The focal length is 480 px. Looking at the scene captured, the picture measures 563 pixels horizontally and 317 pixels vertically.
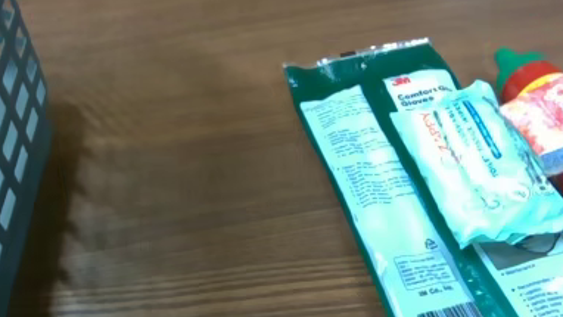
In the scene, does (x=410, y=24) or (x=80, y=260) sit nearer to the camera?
(x=80, y=260)

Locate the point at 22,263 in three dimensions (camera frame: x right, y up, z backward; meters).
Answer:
(-0.182, -0.073, -0.319)

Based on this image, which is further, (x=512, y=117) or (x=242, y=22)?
(x=242, y=22)

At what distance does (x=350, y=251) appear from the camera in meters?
0.323

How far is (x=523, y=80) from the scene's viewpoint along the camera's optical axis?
1.207 ft

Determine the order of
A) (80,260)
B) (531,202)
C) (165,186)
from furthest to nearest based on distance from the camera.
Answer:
(165,186) → (80,260) → (531,202)

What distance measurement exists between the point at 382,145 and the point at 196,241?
153 millimetres

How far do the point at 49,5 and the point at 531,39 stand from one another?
494 millimetres

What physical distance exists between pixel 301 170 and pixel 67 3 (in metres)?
0.347

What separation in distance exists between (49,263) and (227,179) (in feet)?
0.461

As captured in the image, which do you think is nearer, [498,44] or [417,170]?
[417,170]

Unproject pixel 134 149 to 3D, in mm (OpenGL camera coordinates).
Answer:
(-120, 7, -384)

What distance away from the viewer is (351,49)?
0.458 metres

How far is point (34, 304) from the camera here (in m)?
0.300

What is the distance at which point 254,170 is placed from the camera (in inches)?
14.48

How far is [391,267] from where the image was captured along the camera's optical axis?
300mm

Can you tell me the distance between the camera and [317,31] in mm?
475

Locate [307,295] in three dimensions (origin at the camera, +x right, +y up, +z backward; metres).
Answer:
(0.016, -0.088, -0.303)

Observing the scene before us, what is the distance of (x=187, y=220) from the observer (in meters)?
0.339

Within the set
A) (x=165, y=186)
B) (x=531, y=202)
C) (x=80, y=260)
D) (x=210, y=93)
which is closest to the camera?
(x=531, y=202)

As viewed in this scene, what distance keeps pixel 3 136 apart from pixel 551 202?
336 millimetres

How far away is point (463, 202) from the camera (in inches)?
12.19

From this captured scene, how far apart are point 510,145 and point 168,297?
0.242 metres
